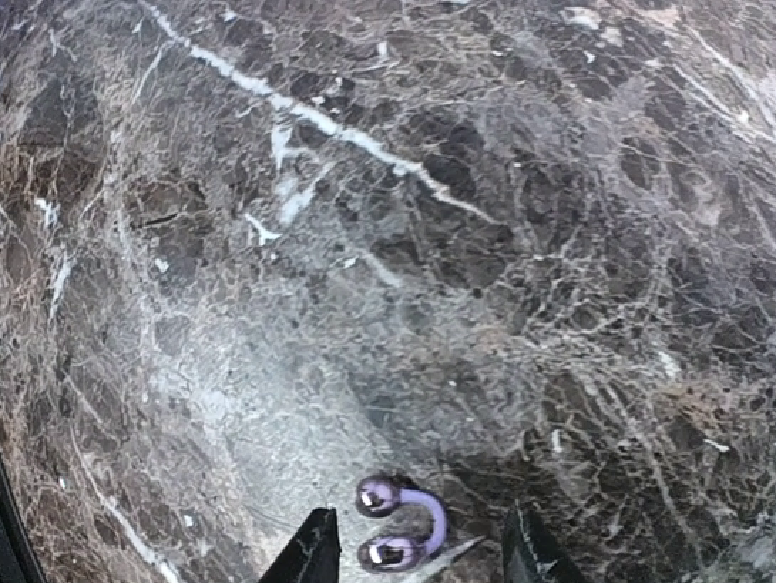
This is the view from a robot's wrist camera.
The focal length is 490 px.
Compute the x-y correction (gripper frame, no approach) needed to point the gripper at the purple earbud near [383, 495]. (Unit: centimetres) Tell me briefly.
Go 1.1 centimeters left and 2.4 centimeters down.
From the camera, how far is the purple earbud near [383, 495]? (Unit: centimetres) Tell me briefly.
Approximately 13.1 centimeters.
